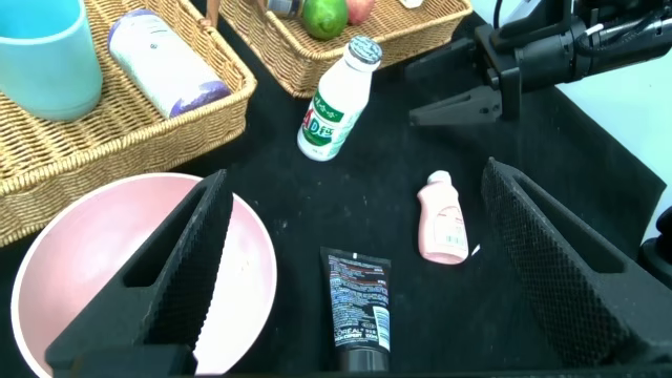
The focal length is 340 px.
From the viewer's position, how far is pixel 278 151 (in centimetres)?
37.7

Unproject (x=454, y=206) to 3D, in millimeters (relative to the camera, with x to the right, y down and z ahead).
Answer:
(142, 21, 387)

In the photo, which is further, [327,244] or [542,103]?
[542,103]

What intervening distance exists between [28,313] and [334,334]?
7.93 inches

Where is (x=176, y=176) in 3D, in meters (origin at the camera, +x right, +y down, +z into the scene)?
(-0.112, -0.008, 0.248)

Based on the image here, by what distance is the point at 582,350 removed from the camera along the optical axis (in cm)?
7.3

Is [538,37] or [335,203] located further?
[335,203]

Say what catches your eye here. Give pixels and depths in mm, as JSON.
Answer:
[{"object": "pink bowl", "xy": [247, 274], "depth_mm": 272}, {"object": "black tube", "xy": [356, 305], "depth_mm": 291}, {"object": "pale pink bottle", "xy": [441, 219], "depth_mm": 371}]

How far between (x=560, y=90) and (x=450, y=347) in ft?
2.010

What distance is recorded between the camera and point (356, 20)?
523mm

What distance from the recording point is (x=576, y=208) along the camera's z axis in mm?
506

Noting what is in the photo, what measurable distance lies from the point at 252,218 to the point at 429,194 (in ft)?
0.730

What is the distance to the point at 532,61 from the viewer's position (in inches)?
11.57

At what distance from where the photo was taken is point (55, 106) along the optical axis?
0.927 feet

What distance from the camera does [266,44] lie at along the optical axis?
0.417 metres

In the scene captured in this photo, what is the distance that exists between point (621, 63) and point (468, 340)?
0.934ft

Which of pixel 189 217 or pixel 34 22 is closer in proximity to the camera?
pixel 189 217

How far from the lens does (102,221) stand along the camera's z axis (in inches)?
9.40
